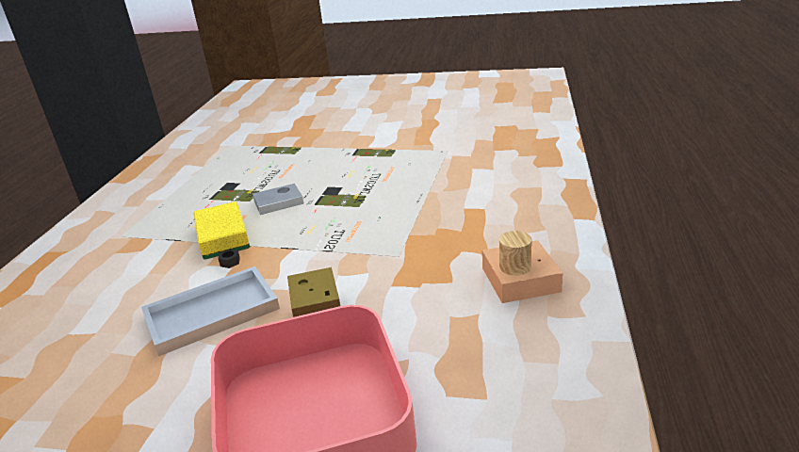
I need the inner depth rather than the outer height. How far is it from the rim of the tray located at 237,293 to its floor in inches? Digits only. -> 0.4
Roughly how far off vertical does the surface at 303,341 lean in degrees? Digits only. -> 0
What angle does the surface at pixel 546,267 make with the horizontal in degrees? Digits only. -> 0
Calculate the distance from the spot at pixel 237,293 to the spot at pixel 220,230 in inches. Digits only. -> 5.3
